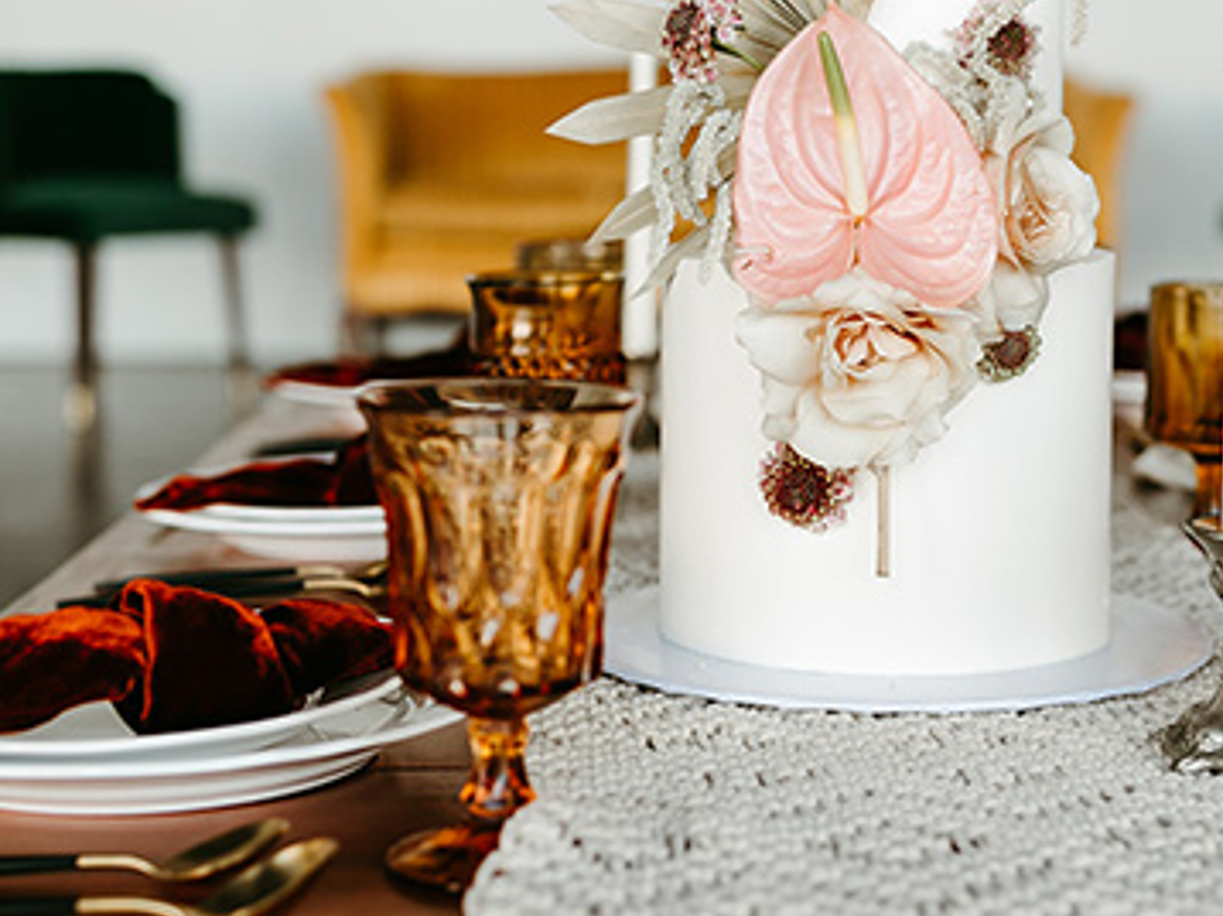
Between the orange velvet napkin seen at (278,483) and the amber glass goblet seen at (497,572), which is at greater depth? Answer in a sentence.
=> When the orange velvet napkin seen at (278,483) and the amber glass goblet seen at (497,572) are compared by camera distance, the farther is the orange velvet napkin.
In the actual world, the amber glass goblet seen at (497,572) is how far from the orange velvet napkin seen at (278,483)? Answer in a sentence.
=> The Euclidean distance from the amber glass goblet seen at (497,572) to the orange velvet napkin seen at (278,483) measures 59.4 cm.
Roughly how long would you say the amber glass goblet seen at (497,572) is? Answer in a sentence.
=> The overall length of the amber glass goblet seen at (497,572) works out to 15.3 cm.
